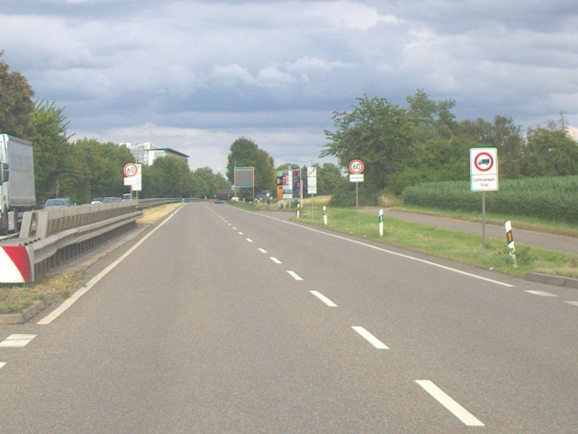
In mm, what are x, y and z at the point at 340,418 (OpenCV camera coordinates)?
(350, 1379, 12692)

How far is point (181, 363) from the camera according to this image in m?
16.6

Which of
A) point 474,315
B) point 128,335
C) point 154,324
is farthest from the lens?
point 474,315

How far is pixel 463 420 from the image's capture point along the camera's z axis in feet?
41.6

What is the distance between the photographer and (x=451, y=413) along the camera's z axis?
42.6ft

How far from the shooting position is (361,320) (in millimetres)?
22431

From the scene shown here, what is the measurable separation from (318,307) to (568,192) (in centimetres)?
5409

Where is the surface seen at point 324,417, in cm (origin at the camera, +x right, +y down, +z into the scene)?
(25, 139, 1288)

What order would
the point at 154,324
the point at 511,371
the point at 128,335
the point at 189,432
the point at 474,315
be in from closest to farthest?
the point at 189,432
the point at 511,371
the point at 128,335
the point at 154,324
the point at 474,315

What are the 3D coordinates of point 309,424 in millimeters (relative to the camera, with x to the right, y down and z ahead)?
(140, 1385, 12395)

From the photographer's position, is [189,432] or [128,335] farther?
[128,335]

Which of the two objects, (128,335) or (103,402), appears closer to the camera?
(103,402)

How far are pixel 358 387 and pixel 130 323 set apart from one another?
6.96 meters

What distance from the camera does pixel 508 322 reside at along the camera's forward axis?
22.5m

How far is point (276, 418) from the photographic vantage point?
12.7 meters

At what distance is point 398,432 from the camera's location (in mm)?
11999

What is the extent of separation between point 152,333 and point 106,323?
5.14ft

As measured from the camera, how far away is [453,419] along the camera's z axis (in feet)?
41.5

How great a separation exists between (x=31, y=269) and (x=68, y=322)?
447 cm

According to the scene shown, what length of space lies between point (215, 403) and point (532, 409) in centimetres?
230

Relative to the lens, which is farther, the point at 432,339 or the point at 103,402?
the point at 432,339

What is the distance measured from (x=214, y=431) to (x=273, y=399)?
1879 mm

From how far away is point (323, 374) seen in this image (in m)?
15.9
